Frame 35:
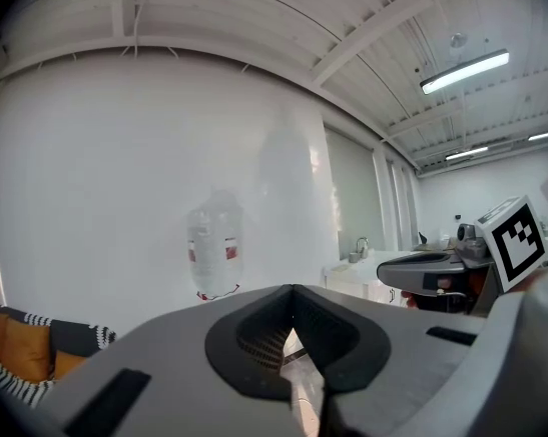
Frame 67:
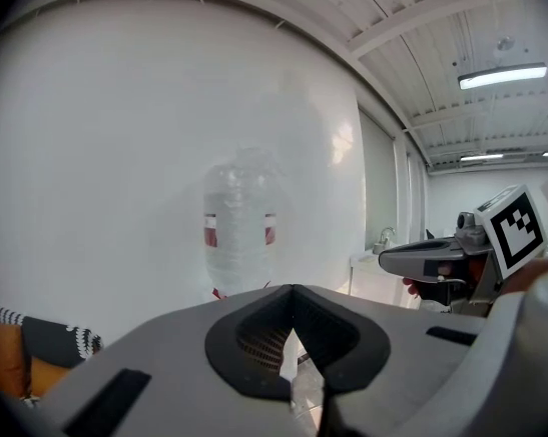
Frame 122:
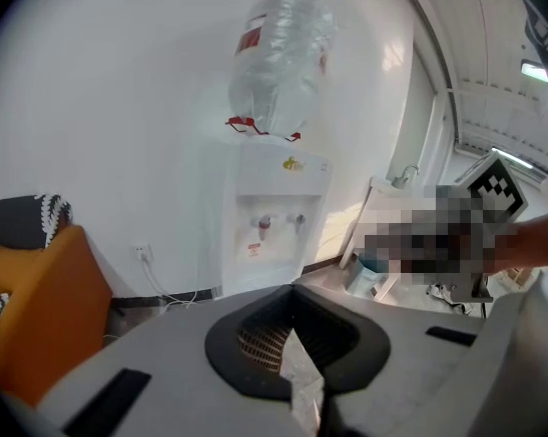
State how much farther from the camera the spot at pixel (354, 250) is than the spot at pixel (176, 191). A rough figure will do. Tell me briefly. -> Looks like 657 mm.
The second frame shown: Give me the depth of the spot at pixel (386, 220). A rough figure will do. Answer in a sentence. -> I'd estimate 1753 mm.
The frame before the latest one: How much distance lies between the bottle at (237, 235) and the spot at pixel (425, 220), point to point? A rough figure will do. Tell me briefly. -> 4729 mm
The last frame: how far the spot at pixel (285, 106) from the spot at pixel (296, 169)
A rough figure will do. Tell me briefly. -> Somewhere around 158 mm.
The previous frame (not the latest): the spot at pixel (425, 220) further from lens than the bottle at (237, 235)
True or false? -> True
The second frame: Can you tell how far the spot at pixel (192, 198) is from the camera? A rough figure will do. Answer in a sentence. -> It's 593 mm away.
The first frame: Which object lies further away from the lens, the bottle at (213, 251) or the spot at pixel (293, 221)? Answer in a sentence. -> My answer is the spot at pixel (293, 221).
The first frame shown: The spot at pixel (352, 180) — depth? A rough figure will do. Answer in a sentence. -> It's roughly 1900 mm from the lens.
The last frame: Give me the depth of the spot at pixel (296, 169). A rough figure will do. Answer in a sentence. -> The depth is 321 mm.
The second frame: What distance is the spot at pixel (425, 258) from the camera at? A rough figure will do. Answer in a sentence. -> I'd say 112 mm.
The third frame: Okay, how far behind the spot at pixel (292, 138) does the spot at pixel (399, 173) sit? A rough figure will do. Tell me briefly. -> About 738 mm.
